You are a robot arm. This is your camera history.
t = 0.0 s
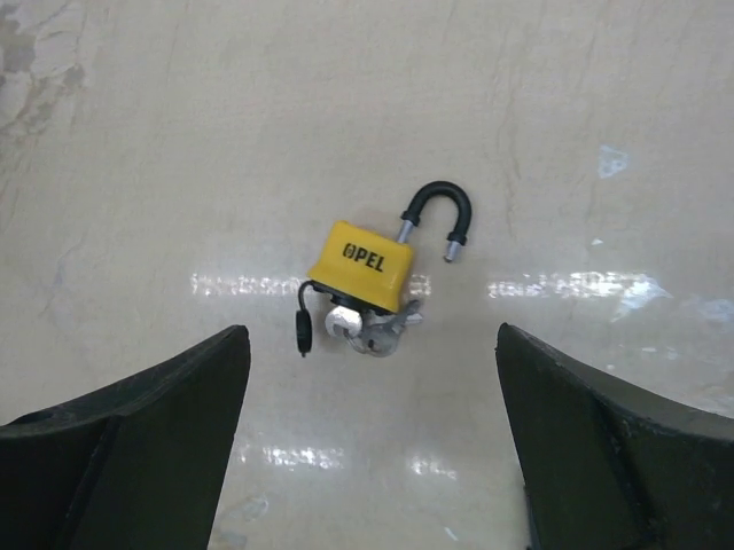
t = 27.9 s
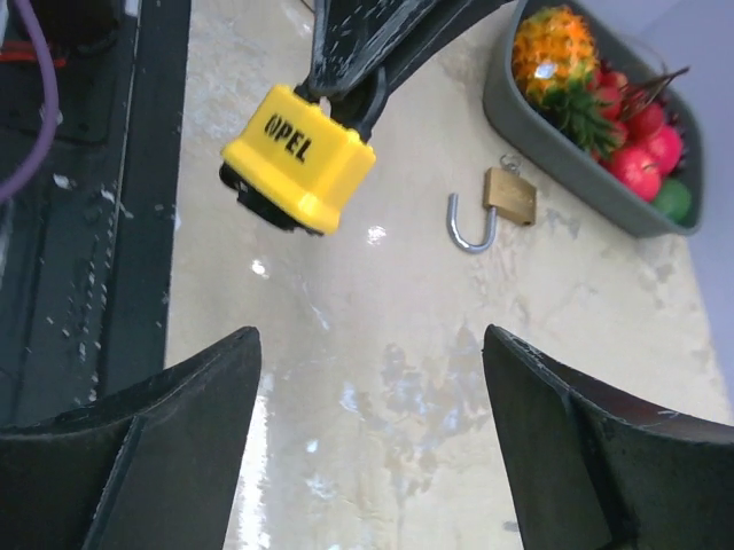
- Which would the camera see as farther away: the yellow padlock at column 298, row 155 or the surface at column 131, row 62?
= surface at column 131, row 62
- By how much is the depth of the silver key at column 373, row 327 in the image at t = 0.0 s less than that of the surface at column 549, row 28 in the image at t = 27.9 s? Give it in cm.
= 25.4
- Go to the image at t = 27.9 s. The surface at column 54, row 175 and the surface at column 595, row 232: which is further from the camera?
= surface at column 595, row 232
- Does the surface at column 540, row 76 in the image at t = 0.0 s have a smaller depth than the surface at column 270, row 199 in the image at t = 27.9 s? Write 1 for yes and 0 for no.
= 0
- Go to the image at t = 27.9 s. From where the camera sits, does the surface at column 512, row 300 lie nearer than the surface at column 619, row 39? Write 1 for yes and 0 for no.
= 1
